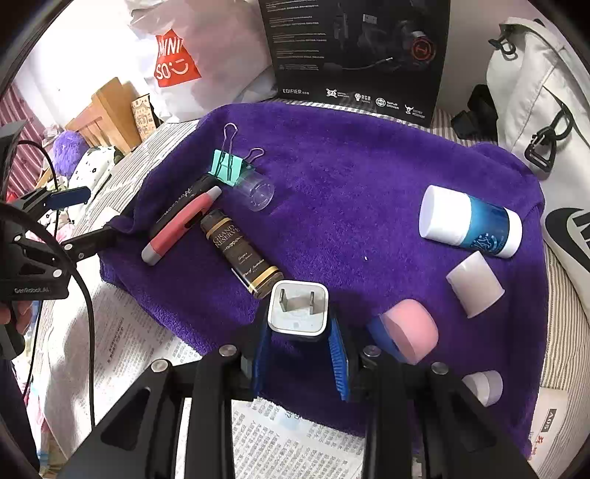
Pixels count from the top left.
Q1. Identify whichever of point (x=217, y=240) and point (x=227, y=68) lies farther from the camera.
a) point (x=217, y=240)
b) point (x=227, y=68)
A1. b)

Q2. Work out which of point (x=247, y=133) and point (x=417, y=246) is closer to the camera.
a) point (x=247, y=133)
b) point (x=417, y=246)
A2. b)

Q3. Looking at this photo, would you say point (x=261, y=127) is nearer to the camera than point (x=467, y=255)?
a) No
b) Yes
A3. a)

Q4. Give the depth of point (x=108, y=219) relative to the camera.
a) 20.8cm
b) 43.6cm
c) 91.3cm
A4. a)

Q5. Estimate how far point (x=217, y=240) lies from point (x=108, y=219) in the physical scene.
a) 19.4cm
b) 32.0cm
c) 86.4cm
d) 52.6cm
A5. a)

